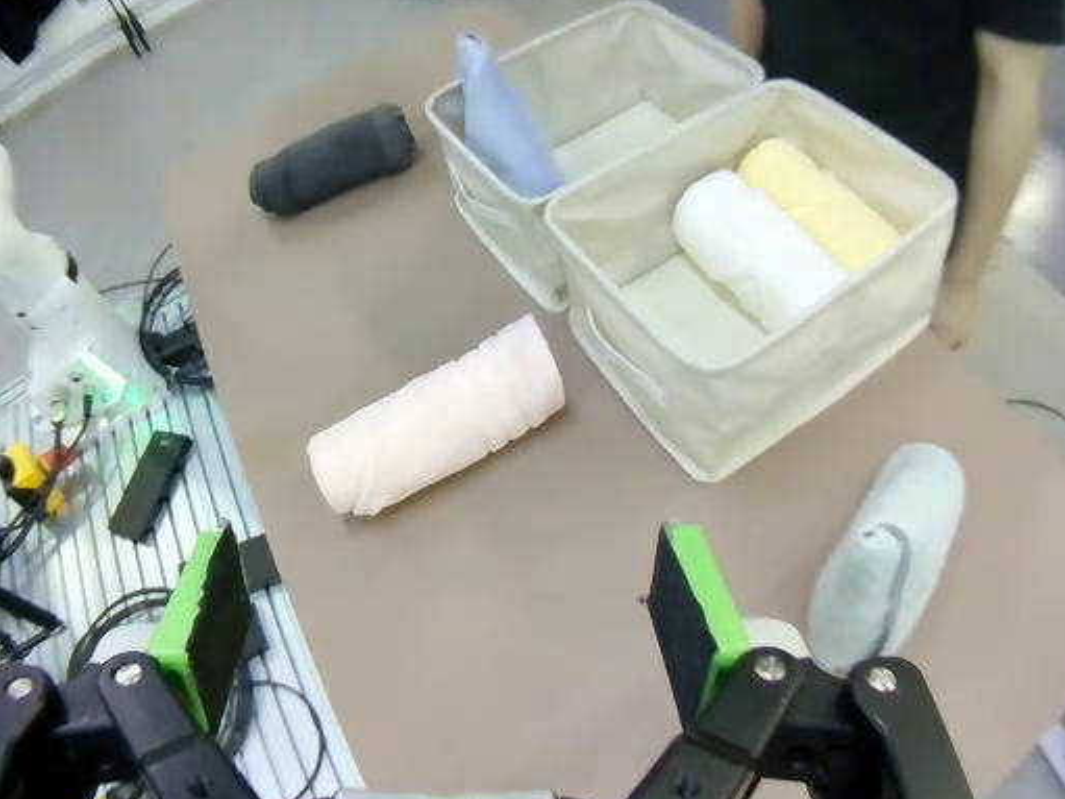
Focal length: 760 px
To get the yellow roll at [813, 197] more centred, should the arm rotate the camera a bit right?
yes

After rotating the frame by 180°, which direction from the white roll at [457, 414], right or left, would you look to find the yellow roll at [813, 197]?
left

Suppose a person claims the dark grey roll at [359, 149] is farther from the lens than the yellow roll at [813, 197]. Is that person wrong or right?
right

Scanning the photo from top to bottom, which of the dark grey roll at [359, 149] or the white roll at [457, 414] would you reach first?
the dark grey roll

